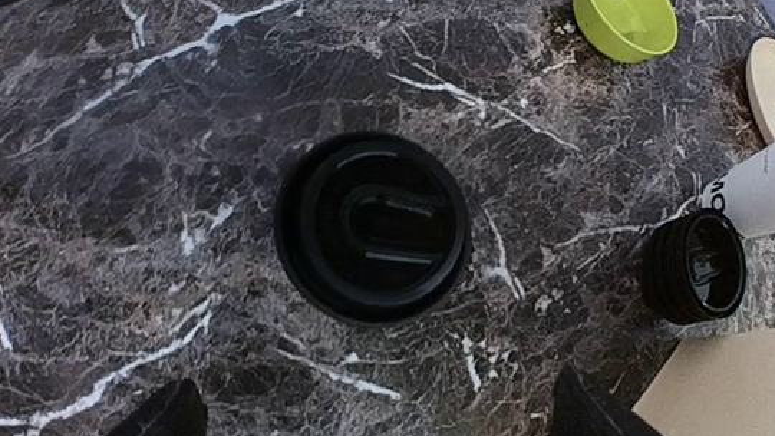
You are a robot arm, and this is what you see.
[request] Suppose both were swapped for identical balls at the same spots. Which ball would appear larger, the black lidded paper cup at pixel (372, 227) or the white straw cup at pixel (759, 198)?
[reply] the black lidded paper cup
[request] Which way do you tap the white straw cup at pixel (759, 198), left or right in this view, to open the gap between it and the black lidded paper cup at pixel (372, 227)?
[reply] right
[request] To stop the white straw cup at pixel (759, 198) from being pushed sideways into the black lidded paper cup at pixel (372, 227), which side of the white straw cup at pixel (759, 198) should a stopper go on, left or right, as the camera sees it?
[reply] left
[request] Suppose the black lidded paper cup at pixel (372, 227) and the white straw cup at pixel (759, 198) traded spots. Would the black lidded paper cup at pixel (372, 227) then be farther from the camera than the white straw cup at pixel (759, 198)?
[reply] yes
